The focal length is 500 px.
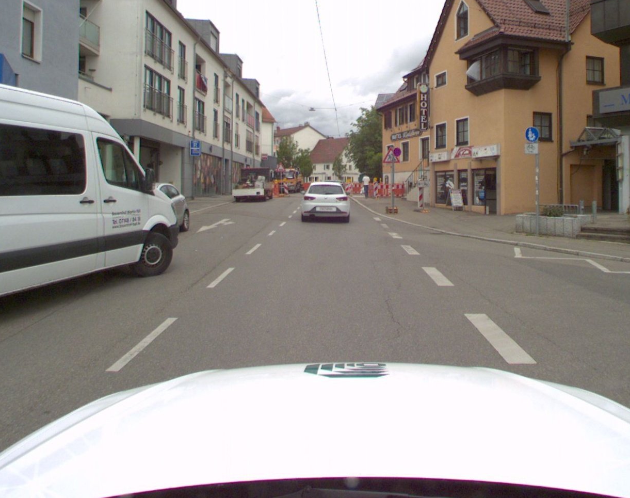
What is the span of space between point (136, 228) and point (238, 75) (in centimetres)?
4162

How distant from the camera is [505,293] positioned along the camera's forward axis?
22.0 ft

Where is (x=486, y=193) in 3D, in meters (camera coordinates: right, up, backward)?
(8.23, 2.63, -23.40)

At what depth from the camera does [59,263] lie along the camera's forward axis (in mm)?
6191

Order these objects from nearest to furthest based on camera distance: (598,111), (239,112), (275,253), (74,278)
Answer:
(74,278), (275,253), (598,111), (239,112)

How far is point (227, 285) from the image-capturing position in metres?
7.37

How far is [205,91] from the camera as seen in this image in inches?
1379

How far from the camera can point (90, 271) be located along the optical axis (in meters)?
6.76

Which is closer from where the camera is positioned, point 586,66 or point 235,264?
point 235,264

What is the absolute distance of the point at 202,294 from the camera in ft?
22.9

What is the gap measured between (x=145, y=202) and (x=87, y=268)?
1.53 metres

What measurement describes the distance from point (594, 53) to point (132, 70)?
72.5 feet

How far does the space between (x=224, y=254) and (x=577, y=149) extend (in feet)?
60.4

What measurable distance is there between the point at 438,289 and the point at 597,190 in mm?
19421

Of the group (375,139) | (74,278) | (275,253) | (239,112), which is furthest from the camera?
(375,139)

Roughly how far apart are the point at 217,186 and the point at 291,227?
26143mm

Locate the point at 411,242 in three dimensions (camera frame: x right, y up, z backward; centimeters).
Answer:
(239, 18, -1228)

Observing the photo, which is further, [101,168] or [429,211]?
[429,211]

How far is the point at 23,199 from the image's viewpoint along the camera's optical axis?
5663 millimetres

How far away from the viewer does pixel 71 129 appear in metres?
6.38

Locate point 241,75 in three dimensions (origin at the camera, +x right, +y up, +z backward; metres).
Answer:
(-7.23, 16.91, -47.95)

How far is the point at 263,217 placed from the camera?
20396 mm
